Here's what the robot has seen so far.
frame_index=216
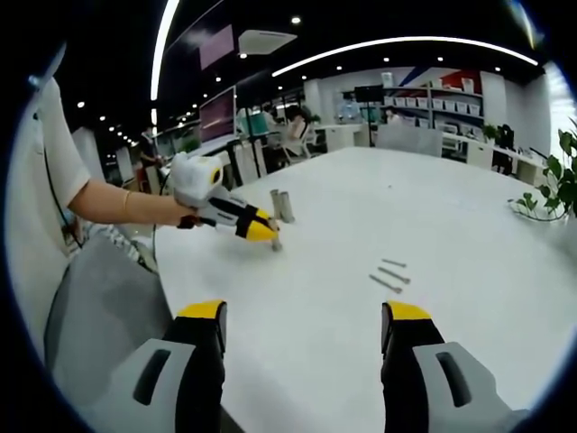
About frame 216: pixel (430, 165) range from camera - 672 mm
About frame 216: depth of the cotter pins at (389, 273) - 241 mm
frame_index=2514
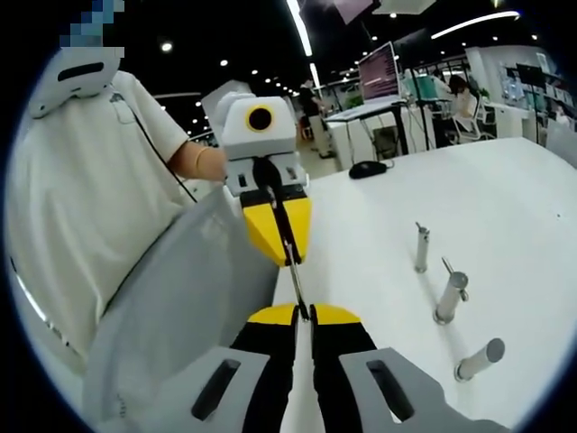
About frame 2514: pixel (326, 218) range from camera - 386 mm
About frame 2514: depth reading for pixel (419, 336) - 138 mm
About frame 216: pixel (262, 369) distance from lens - 151 mm
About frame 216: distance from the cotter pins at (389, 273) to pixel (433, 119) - 5168 mm
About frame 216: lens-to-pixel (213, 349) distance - 92 mm
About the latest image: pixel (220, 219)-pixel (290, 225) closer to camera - pixel (290, 225)
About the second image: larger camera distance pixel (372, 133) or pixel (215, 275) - pixel (372, 133)
